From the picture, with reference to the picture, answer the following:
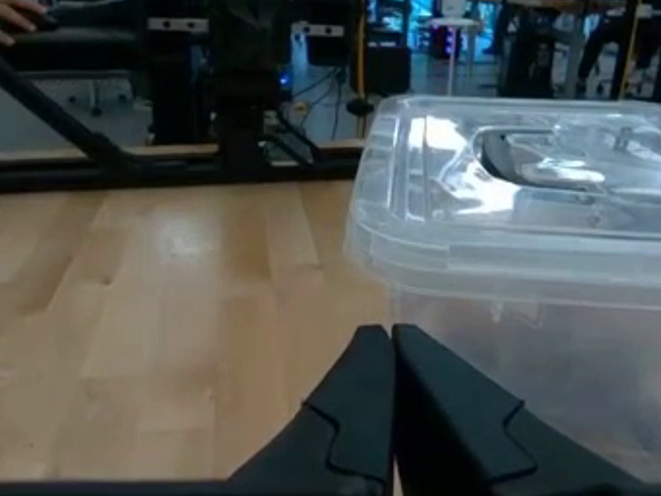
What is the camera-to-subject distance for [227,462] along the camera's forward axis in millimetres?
333

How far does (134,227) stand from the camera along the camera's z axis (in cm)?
61.6

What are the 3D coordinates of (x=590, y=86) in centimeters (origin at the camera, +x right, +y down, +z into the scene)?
(201.4, -125.6, 486.4)

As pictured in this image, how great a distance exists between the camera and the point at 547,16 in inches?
198.38

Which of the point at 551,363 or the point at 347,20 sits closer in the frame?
the point at 551,363

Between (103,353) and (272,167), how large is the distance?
37.7 centimetres

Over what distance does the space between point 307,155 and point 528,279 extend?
599mm

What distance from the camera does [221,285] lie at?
50.9 centimetres

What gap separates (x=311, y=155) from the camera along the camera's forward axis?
791 mm

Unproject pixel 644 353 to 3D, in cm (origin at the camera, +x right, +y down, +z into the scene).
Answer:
(12.3, 4.1, 24.5)

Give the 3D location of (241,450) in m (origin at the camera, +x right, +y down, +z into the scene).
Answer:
(-0.048, 0.109, 0.341)

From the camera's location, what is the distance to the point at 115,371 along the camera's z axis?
15.90 inches

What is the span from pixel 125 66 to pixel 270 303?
75.9cm

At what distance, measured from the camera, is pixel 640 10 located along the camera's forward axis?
4.304m

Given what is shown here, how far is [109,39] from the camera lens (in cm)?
106.2

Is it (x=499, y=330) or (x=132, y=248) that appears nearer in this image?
(x=499, y=330)

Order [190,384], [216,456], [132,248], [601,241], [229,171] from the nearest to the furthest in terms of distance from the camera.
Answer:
[601,241] → [216,456] → [190,384] → [132,248] → [229,171]

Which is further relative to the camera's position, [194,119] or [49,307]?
[194,119]

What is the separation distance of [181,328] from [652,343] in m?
0.312

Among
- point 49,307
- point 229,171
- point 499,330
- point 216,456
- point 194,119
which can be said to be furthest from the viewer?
point 194,119

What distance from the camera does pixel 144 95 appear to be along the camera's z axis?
1153mm

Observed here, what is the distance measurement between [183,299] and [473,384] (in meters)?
0.430

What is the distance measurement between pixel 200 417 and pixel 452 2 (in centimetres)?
482.9
